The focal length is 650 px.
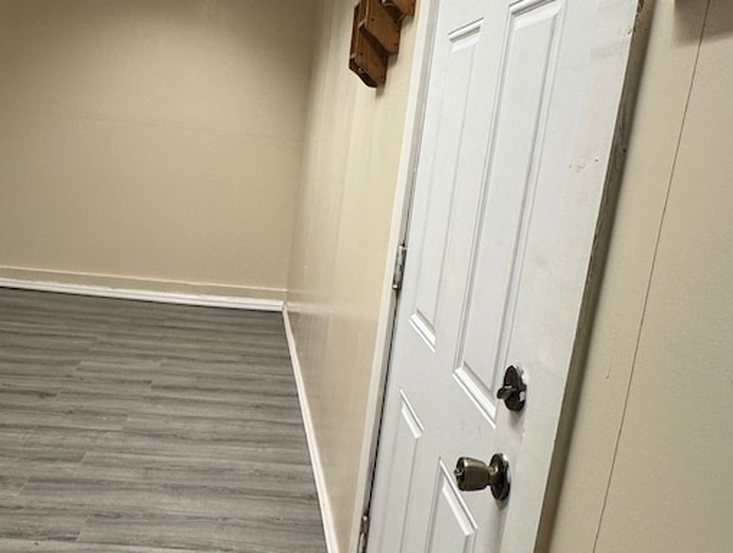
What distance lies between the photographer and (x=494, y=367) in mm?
1010

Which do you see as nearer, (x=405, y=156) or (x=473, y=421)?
(x=473, y=421)

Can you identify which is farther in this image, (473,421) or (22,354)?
(22,354)

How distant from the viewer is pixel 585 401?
2.31ft

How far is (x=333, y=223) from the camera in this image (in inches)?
118

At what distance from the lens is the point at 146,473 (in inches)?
105

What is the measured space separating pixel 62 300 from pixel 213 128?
170 cm

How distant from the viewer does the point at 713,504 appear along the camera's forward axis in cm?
51

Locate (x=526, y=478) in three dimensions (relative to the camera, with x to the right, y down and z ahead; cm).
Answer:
(19, 24, 79)

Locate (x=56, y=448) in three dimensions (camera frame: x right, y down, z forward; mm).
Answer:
(-1296, 720, 2763)

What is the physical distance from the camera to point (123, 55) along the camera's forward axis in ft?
15.7

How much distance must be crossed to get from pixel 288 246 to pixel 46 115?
2023 mm

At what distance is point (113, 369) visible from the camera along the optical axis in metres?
3.68

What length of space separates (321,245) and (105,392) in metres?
1.34

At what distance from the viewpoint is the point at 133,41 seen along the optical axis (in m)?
4.79

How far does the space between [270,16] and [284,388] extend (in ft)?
9.33

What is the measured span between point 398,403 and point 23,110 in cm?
442

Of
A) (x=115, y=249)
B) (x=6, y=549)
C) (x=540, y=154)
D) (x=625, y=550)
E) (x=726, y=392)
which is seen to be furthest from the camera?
(x=115, y=249)

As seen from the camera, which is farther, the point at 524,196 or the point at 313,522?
the point at 313,522

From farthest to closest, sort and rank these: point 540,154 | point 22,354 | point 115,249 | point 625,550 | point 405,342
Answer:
point 115,249
point 22,354
point 405,342
point 540,154
point 625,550

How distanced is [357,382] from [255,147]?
11.0 ft

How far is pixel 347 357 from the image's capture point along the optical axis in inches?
90.9

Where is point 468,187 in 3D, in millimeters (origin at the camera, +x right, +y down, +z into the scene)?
(186, -161, 1189)
